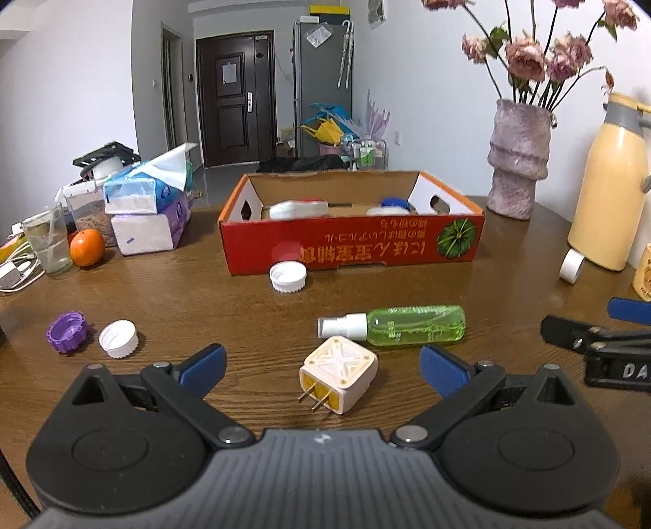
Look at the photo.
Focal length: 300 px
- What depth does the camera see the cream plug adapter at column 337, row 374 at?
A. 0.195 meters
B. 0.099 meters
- A
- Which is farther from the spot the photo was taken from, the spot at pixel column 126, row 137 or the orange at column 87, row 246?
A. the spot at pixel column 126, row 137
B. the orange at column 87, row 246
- A
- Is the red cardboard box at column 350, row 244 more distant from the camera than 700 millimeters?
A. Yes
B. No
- B
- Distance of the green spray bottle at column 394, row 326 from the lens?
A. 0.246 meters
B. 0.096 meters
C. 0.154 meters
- A
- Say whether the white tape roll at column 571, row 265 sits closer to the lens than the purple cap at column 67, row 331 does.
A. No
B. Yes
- A
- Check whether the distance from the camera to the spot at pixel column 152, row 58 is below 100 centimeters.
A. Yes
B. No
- B
